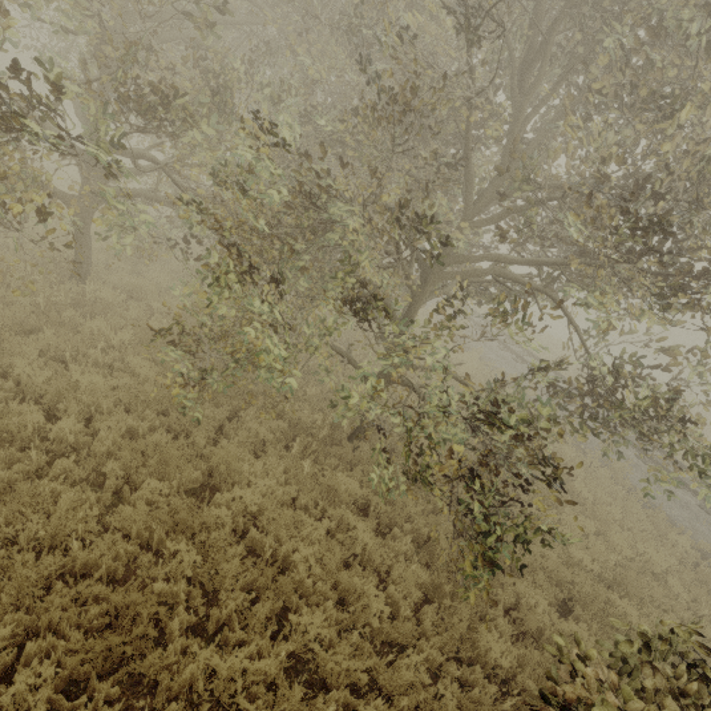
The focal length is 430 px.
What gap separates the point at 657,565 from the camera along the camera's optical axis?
365 inches

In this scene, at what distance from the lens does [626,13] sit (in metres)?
4.84

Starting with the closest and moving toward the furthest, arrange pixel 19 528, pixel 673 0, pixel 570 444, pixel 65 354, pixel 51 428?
pixel 673 0, pixel 19 528, pixel 51 428, pixel 65 354, pixel 570 444

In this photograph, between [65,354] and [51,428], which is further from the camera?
[65,354]

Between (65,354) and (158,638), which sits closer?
(158,638)

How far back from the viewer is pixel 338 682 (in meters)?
5.09

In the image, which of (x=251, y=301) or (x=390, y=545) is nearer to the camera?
(x=251, y=301)

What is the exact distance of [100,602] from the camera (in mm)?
4453

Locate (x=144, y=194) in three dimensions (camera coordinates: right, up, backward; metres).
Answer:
(-4.61, 3.52, -9.13)

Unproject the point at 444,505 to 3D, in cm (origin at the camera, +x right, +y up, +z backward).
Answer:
(109, -184, -529)

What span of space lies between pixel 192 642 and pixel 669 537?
1143cm

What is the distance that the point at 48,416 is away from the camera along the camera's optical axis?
22.4 ft

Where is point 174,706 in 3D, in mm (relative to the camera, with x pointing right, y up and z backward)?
(-1725, -3335, -4131)

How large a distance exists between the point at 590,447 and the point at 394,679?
446 inches

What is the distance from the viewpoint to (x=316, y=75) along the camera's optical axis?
6.64 meters

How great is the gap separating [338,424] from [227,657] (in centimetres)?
560

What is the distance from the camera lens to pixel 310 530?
656cm

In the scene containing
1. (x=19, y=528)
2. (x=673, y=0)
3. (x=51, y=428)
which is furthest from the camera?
(x=51, y=428)

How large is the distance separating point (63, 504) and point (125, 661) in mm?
1821

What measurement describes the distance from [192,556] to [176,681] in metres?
1.22

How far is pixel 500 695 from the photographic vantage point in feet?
19.1

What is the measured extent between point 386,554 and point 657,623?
347cm

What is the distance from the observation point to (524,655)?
620 cm
